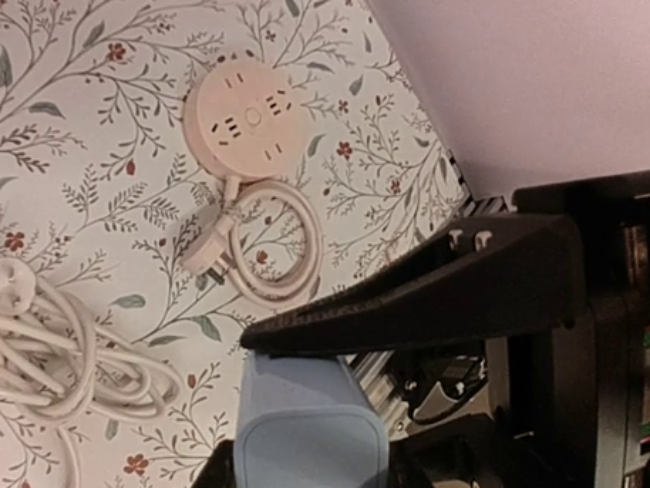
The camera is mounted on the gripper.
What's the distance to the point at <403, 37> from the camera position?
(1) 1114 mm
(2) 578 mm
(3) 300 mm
2
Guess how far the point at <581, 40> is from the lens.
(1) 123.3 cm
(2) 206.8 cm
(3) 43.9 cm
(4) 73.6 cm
3
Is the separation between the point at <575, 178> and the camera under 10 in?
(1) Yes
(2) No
2
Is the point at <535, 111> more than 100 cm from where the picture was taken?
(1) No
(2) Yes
1
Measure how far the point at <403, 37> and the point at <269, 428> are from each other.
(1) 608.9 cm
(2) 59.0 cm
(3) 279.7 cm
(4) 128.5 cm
2
